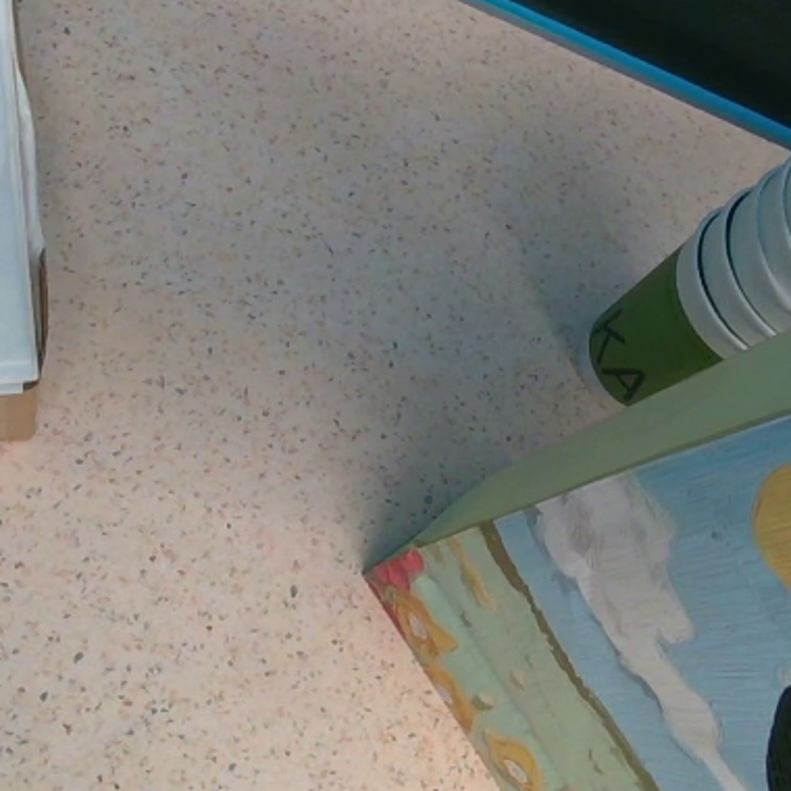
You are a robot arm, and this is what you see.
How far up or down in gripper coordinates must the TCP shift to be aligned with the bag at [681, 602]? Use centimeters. Move 6.2 cm down.
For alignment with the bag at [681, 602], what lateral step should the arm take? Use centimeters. Close to 7.8 cm right.
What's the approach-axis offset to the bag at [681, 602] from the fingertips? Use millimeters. Still 101 mm.
